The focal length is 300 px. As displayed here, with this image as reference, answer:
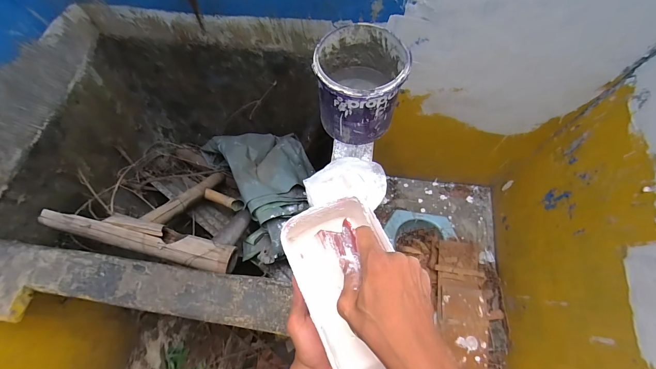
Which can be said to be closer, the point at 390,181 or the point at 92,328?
the point at 92,328

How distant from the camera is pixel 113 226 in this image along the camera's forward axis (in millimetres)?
746

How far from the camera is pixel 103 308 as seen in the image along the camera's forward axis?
39.62 inches

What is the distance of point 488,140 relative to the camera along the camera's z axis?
1349mm

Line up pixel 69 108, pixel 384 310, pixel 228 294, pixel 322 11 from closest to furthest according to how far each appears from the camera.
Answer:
pixel 384 310
pixel 228 294
pixel 322 11
pixel 69 108

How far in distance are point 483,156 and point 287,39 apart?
1.03m

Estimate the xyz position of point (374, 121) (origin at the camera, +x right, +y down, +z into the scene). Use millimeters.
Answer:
(102, -138, 655)

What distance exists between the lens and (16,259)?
0.65 metres

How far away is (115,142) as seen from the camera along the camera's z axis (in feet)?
3.41

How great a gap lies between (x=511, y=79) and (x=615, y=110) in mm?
287

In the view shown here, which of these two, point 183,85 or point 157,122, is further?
point 157,122

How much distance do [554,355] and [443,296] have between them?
0.39m

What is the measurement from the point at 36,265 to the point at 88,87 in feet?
1.92

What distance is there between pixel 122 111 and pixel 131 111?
0.225 feet

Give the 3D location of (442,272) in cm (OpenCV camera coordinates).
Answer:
(48.4, 37.1, 126.7)

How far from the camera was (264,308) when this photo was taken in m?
0.58

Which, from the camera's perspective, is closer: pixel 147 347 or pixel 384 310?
pixel 384 310

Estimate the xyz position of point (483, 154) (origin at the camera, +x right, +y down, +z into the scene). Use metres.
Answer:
(0.716, -0.137, 1.388)

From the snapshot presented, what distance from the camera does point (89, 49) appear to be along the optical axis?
93.6 cm

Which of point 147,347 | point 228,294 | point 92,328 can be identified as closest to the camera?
point 228,294

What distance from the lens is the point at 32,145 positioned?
2.587 ft

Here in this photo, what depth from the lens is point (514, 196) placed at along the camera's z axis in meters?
1.28

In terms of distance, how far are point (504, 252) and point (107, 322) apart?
153.5 centimetres
